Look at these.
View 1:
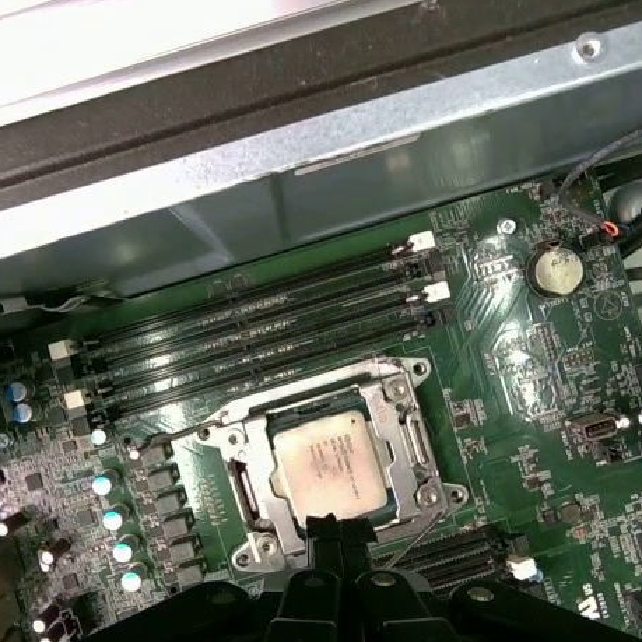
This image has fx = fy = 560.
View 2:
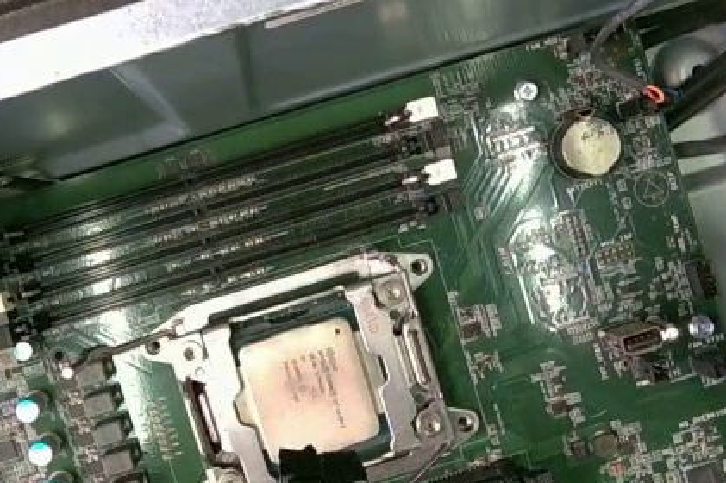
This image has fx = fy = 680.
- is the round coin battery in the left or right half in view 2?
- Right.
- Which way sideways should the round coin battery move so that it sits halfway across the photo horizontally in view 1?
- Left.
